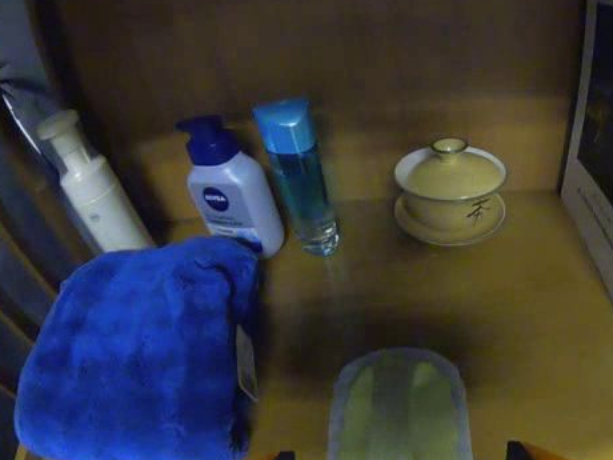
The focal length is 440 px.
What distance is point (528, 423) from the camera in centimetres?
18.6

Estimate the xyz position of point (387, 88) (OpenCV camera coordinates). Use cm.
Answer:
(5.5, -12.2, 30.8)

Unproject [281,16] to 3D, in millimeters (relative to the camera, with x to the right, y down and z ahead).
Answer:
(-26, -174, 277)

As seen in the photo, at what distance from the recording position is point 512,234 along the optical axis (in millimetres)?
309

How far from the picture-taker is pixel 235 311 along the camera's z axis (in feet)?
0.814

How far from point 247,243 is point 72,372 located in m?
0.168

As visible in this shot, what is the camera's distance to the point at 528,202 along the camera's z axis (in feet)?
1.107

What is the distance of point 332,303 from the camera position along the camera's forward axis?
0.293 m

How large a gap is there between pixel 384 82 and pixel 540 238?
18.0 cm

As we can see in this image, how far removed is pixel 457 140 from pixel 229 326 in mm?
203

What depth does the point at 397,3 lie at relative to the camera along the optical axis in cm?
25.9

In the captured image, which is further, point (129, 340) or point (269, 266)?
point (269, 266)

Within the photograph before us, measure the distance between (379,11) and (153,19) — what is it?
6.54 inches

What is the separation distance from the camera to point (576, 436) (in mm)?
170

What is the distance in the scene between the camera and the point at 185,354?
0.691 feet

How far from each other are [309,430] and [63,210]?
0.265 metres

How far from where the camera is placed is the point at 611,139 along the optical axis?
0.227 m

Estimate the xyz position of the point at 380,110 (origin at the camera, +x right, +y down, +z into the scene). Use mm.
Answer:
(52, -107, 321)

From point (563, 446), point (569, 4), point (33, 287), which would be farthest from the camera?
point (33, 287)

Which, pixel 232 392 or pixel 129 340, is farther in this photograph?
pixel 129 340

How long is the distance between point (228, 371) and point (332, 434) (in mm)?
63

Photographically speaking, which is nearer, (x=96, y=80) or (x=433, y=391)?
(x=433, y=391)

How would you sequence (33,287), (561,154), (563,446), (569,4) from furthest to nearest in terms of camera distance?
(561,154), (33,287), (569,4), (563,446)
